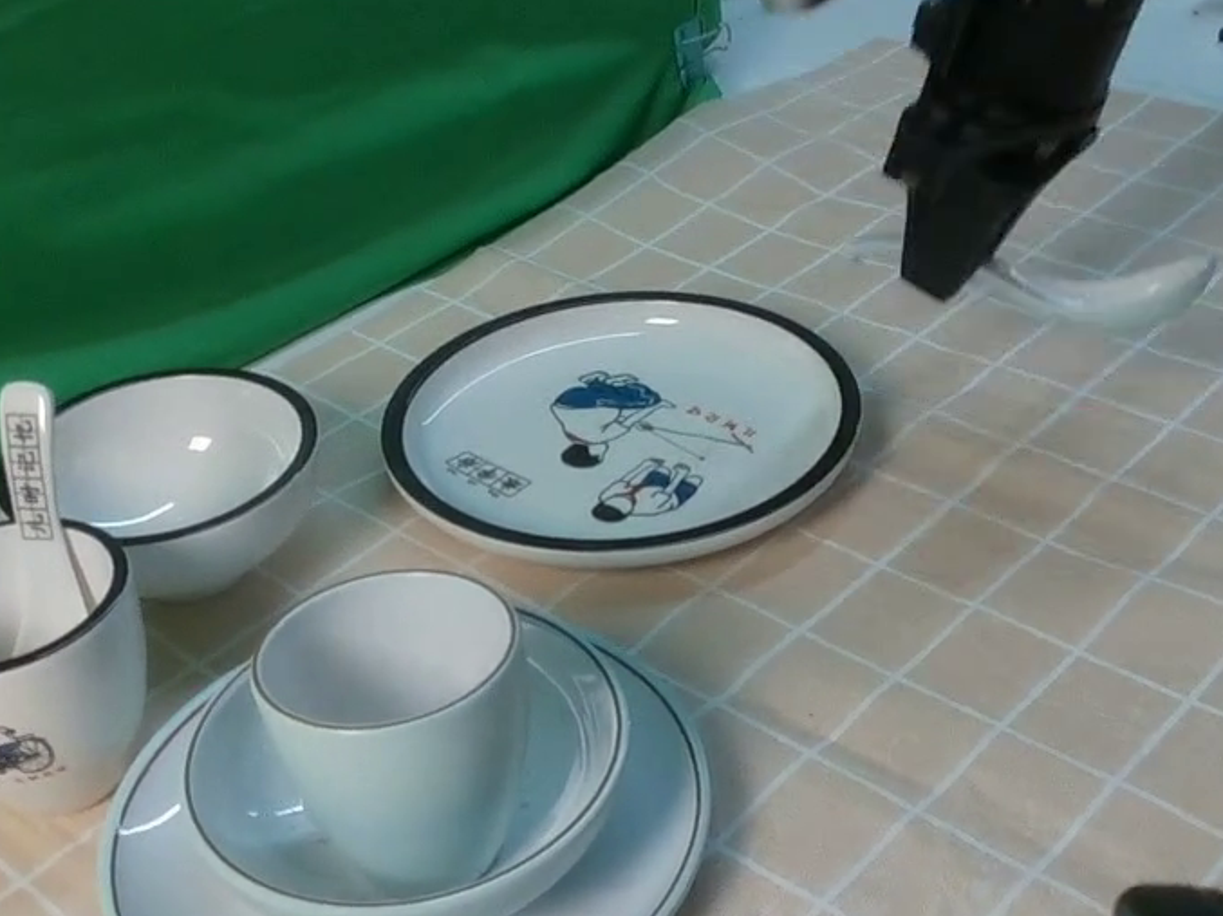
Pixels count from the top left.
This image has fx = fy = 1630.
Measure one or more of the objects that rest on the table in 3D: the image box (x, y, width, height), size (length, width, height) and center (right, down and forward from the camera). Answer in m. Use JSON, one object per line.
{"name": "white cup with black rim", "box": [251, 569, 278, 329], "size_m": [0.069, 0.063, 0.092], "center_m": [-0.056, 0.089, 0.453]}

